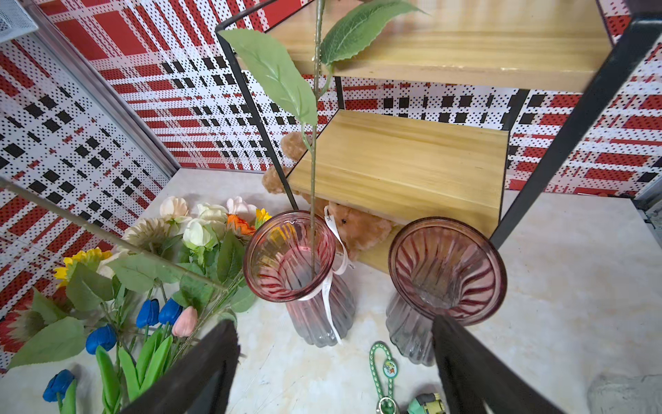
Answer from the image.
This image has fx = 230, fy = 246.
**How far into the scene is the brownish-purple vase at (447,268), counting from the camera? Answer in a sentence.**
The z-distance from the camera to the brownish-purple vase at (447,268) is 25 centimeters.

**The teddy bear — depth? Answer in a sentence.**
The camera is separated from the teddy bear by 39 centimeters.

